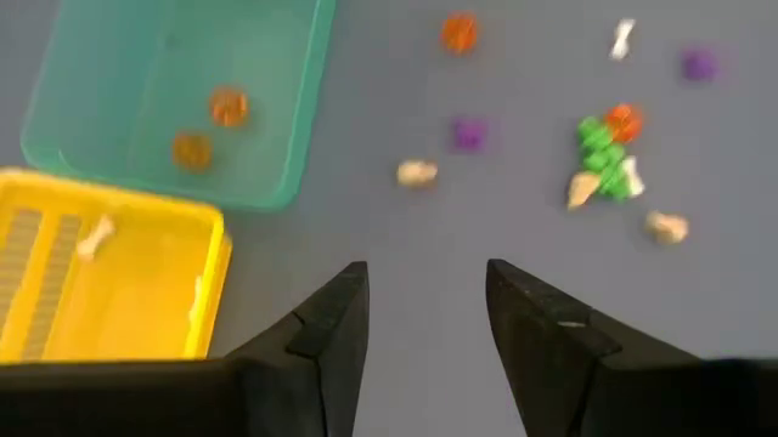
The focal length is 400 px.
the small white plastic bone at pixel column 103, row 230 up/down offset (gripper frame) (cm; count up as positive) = -3.6
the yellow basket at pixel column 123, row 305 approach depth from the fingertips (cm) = 10.9
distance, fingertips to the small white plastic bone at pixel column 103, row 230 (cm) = 22.5
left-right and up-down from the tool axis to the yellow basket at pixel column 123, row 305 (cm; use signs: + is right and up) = (-17.2, -7.9)
